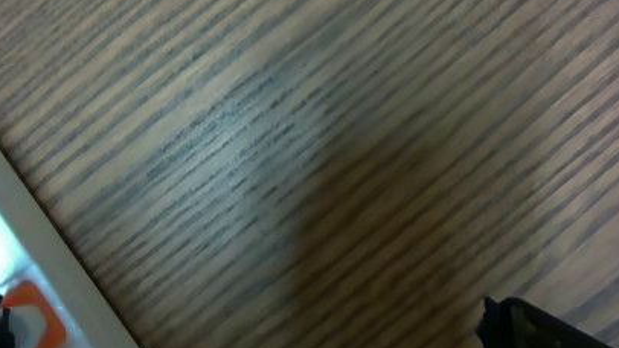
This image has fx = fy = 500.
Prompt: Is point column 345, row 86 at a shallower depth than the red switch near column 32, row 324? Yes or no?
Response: no

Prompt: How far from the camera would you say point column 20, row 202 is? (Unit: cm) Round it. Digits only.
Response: 11

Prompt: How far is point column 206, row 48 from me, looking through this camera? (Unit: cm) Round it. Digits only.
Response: 13

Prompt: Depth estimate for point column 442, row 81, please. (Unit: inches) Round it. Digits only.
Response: 5

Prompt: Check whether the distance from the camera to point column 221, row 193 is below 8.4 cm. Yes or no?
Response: no

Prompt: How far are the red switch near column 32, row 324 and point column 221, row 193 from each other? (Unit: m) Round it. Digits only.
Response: 0.05

